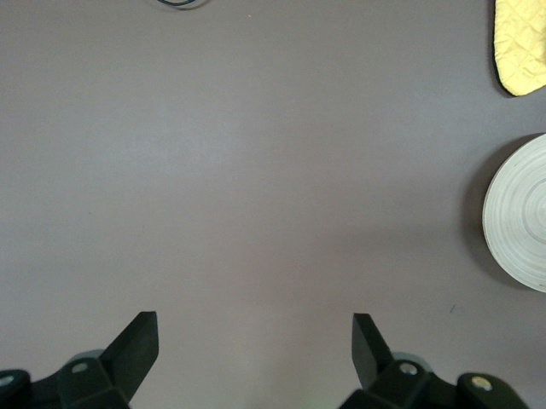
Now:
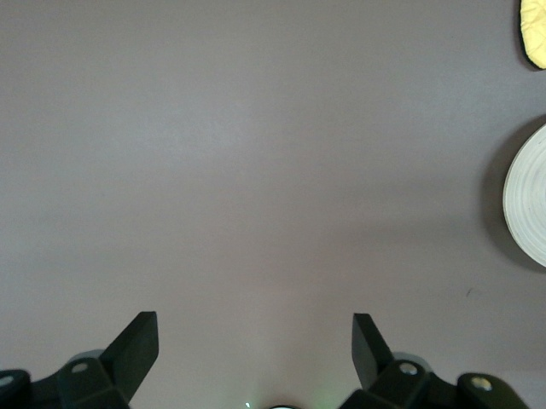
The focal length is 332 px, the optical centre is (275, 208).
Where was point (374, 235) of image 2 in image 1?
[360, 252]
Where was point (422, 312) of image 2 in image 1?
[407, 327]
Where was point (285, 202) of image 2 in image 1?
[273, 220]
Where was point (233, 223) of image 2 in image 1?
[222, 241]
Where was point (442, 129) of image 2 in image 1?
[424, 151]
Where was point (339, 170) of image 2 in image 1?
[325, 189]
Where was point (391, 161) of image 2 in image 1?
[376, 181]
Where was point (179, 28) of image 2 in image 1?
[170, 50]
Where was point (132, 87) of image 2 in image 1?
[123, 106]
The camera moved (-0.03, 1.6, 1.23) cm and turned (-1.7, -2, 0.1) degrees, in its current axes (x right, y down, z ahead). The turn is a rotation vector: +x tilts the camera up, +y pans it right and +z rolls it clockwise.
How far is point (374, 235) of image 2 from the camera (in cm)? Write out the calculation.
Match in image 1: (360, 252)
Lens distortion: small
Corrected for the turn = (360, 252) rotated by (1.7, 2, -0.1) degrees = (372, 242)
Disparity in y = 242 − 235 = 7 px, too small to triangulate
Depth by eye ≈ 63.5 cm
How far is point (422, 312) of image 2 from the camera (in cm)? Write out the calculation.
Match in image 1: (407, 327)
Lens distortion: small
Corrected for the turn = (407, 327) rotated by (1.7, 2, -0.1) degrees = (419, 317)
Disparity in y = 317 − 312 = 5 px, too small to triangulate
Depth by eye ≈ 65.3 cm
